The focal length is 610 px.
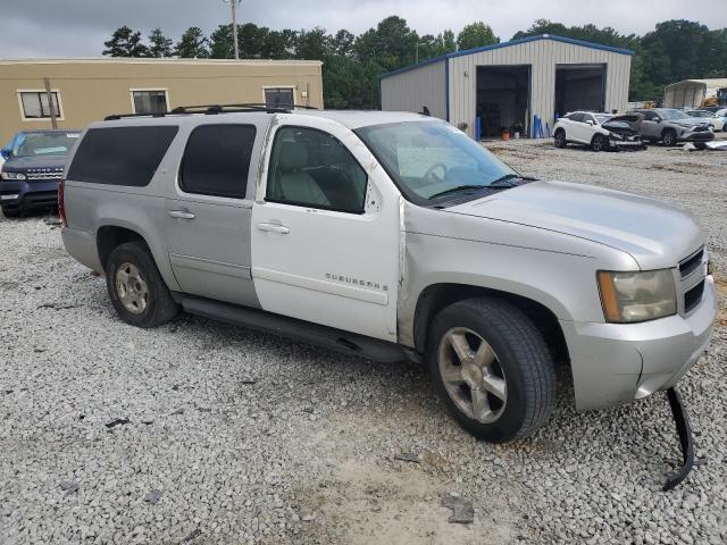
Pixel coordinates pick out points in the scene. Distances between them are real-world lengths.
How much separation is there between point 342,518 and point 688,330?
188cm

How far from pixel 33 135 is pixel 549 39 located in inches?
1026

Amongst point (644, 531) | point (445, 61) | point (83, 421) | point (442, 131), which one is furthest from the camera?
point (445, 61)

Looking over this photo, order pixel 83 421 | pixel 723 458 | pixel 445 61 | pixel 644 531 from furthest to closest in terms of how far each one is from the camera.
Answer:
pixel 445 61, pixel 83 421, pixel 723 458, pixel 644 531

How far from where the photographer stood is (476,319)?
10.5ft

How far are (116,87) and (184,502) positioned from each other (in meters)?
28.9

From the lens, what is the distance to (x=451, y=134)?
4547mm

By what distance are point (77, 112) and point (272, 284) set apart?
91.2 ft

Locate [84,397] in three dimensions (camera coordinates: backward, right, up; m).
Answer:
(-4.12, -1.87, -0.84)

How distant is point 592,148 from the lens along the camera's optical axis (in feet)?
78.0

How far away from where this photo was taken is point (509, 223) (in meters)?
3.15

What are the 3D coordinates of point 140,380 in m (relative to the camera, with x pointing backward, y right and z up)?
(-4.36, -1.59, -0.77)

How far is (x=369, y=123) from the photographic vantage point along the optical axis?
404 cm

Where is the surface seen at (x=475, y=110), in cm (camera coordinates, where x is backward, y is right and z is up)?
(-3206, 585, 846)

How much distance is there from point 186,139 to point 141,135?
608 millimetres

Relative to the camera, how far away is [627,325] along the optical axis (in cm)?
286

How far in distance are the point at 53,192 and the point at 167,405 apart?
29.5 feet

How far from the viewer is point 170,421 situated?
12.4 ft

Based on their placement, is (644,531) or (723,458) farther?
(723,458)

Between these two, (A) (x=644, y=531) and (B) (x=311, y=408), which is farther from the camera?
(B) (x=311, y=408)

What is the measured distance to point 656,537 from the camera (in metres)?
2.62

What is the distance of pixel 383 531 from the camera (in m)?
2.75
